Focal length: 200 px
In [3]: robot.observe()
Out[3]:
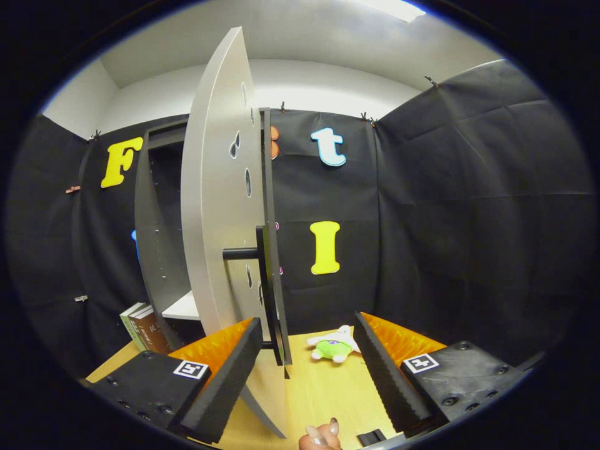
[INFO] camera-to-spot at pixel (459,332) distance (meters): 0.549
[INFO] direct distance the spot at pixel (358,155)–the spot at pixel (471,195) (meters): 0.695
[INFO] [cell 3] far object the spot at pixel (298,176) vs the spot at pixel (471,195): spot at pixel (298,176)
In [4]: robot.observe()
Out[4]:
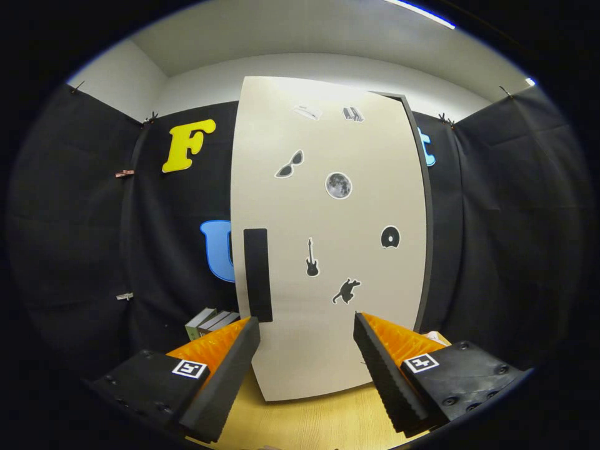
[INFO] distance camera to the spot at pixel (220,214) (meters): 0.775
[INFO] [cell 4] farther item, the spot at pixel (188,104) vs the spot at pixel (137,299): spot at pixel (188,104)
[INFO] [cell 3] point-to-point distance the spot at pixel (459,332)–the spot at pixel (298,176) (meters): 1.160
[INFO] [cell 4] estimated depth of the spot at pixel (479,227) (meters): 0.787
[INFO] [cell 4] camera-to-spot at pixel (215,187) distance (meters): 0.779
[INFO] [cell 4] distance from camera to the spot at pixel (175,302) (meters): 0.758
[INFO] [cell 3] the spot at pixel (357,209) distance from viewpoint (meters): 1.077
